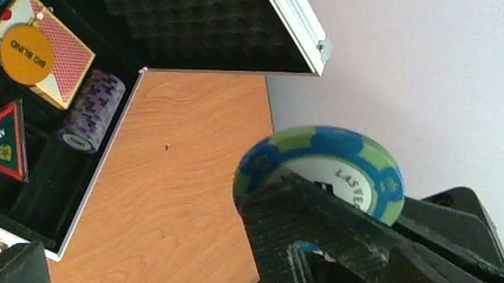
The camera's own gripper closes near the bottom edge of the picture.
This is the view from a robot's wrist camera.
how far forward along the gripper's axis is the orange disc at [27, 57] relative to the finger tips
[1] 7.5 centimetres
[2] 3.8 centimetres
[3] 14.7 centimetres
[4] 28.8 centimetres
[4]
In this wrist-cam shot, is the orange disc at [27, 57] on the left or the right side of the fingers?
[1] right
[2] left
[2]
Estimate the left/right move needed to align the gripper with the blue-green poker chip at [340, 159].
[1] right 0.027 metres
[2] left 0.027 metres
[1]
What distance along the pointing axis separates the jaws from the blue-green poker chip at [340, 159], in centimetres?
1.4 centimetres
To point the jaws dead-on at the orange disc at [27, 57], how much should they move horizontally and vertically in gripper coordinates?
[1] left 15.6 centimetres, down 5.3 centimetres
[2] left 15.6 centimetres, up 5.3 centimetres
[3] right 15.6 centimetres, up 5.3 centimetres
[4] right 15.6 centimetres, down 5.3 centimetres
[1]
